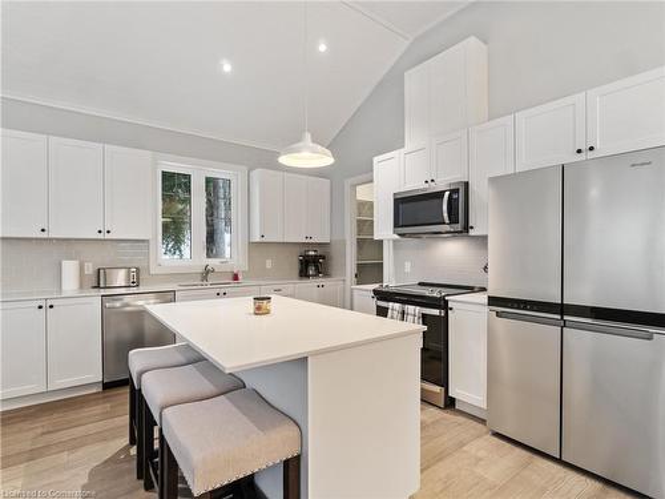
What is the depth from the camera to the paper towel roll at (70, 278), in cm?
343.9
